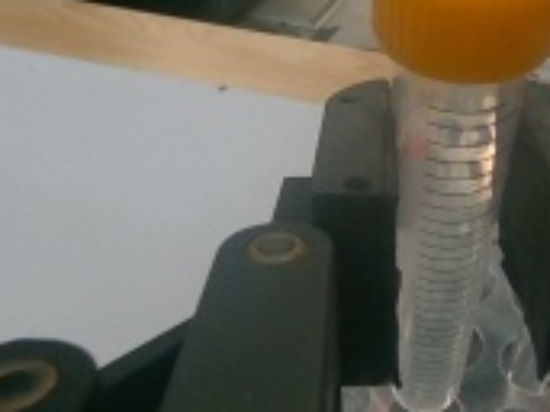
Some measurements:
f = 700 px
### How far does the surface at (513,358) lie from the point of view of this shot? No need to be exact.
0.18 metres

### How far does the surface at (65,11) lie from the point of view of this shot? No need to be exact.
0.55 metres

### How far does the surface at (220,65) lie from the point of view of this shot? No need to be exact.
0.48 metres

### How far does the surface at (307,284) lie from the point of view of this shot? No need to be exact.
0.07 metres

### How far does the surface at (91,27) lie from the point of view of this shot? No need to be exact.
0.53 metres

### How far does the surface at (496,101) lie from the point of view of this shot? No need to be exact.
0.07 metres

